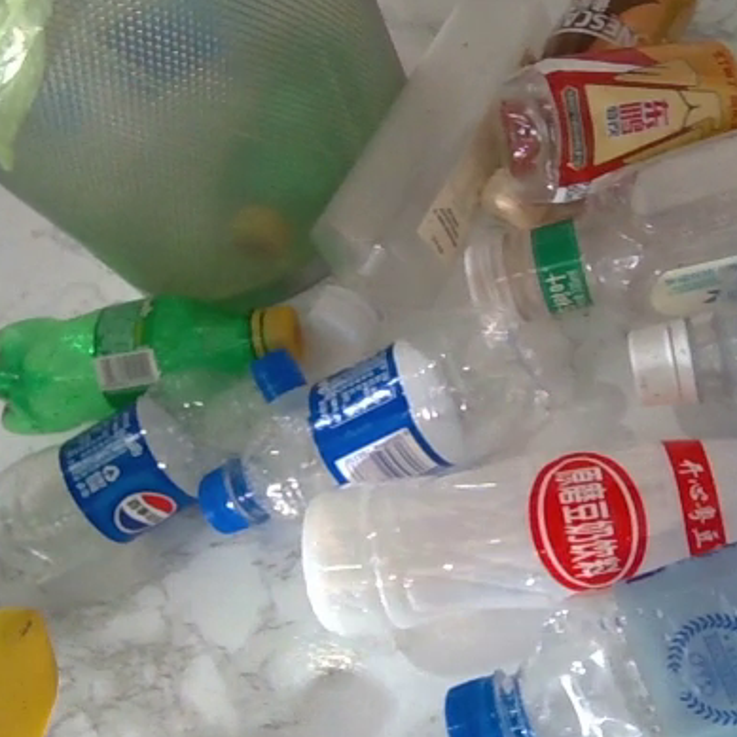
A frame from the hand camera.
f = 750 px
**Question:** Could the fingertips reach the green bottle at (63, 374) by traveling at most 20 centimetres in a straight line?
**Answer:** no

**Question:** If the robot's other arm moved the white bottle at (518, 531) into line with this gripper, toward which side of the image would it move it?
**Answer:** left

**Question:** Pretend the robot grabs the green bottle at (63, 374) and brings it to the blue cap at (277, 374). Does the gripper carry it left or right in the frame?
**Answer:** right

